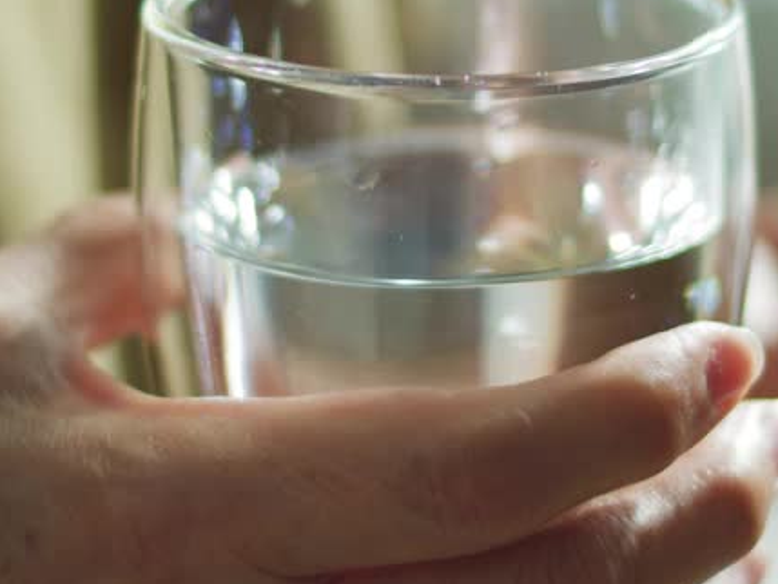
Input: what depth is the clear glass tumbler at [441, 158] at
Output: approx. 0.338 metres
